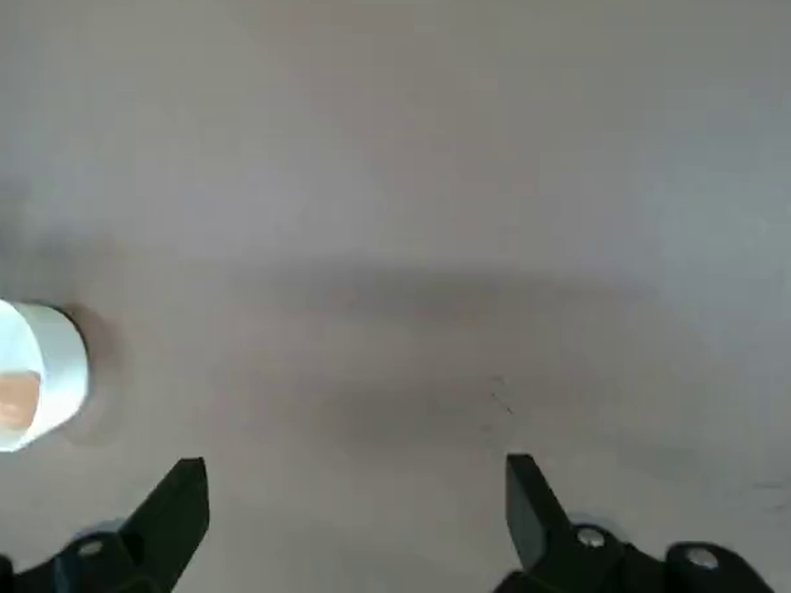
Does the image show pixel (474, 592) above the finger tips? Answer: No.
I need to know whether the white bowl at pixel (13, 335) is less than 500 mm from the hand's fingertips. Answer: Yes.
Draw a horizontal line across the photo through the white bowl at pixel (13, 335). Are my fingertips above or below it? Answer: Below.
